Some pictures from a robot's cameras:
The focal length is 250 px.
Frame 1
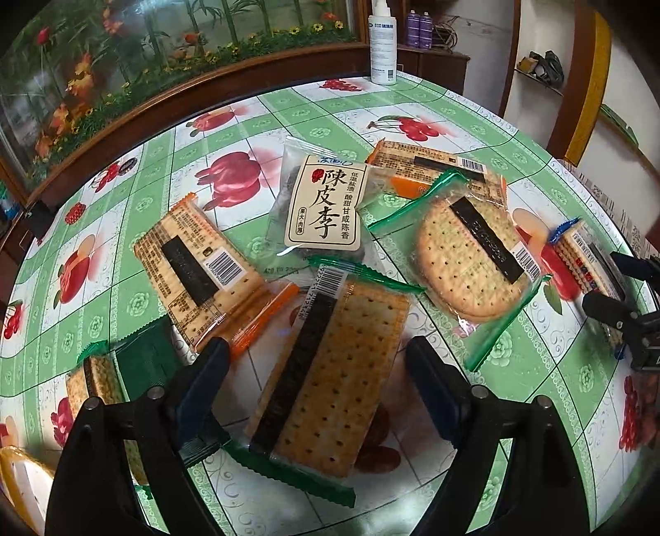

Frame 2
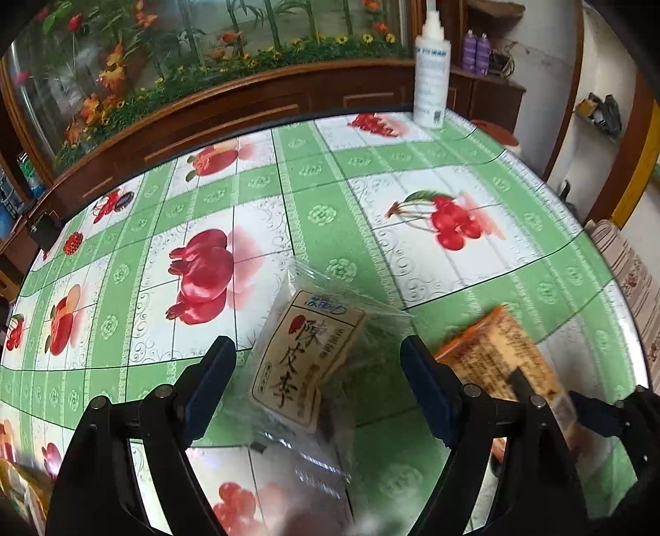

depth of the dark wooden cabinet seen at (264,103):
31.7 in
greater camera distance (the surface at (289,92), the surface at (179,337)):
the surface at (289,92)
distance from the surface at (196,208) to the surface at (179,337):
5.3 in
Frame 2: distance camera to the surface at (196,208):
9.0 in
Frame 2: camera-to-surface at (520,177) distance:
7.9 in
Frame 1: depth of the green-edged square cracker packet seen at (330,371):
3.8 in
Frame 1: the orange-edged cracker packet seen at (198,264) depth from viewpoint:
5.2 in
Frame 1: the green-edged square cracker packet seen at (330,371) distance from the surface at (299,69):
45.6 in
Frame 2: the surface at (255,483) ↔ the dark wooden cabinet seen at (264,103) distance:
41.1 in
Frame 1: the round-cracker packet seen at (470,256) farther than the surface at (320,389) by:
1.0 in
